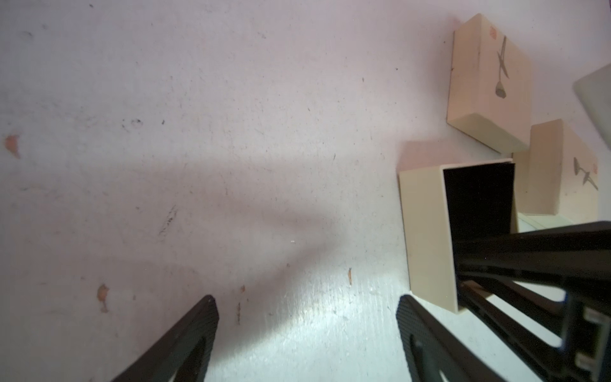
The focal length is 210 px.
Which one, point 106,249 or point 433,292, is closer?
point 106,249

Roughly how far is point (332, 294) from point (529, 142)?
227 millimetres

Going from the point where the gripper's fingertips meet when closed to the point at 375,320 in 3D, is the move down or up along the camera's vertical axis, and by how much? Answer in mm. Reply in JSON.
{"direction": "down", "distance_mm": 32}

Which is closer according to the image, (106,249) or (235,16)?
(106,249)

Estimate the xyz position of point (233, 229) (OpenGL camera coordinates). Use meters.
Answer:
(-0.037, -0.020, -0.110)

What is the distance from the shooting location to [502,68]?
0.189m

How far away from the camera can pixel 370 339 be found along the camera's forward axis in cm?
14.0

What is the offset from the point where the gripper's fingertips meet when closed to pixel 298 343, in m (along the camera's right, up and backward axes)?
(-0.005, -0.031, -0.024)

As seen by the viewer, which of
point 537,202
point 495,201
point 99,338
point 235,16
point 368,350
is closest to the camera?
point 99,338

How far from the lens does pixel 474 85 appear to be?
174mm

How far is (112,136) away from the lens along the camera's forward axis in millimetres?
92

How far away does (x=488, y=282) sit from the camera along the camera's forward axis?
0.144m

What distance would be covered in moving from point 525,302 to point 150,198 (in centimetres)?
22.1

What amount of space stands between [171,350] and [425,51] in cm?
24.1

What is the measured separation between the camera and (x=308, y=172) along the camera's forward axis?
12.8 cm

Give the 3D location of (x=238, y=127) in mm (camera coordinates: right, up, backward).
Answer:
(-36, 30, -114)

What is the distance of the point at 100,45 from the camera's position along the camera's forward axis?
92 mm

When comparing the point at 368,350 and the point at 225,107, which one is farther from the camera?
the point at 368,350

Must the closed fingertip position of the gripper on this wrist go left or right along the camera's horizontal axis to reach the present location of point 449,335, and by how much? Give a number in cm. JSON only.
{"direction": "right", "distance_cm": 4.7}

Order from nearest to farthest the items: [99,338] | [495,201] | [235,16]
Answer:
[99,338], [235,16], [495,201]

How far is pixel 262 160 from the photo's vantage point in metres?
0.118

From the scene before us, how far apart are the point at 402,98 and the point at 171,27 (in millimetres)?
153

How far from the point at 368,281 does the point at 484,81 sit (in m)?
0.180

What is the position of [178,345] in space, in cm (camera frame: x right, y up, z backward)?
(-4.1, -4.7, -6.8)

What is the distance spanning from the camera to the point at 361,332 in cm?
13.7

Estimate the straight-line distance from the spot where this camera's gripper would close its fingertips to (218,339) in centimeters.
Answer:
4.7

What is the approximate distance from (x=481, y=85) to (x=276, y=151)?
17.8 centimetres
